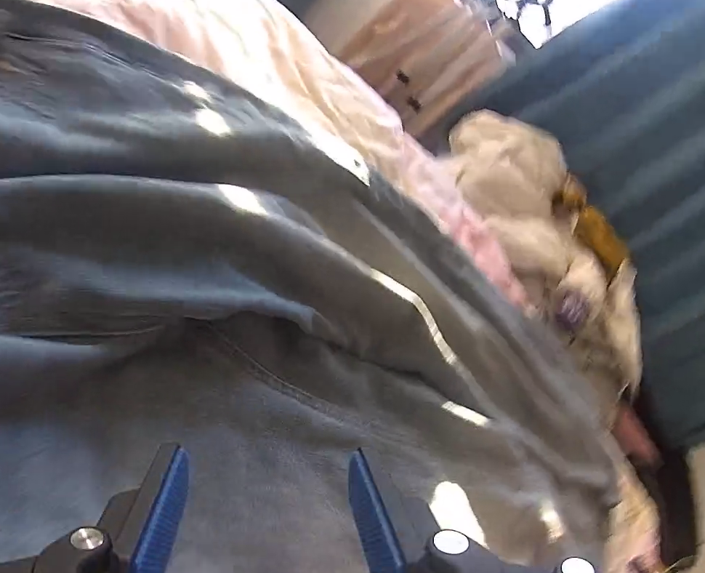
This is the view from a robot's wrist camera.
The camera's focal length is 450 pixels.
Need depth of the point at <506, 97> from the camera. Use mm. -> 1306
Need depth of the pink bed cover near <208, 20> from the camera. Use mm. -> 374
Need depth of the point at <67, 305> from the camera. Use mm. -> 154
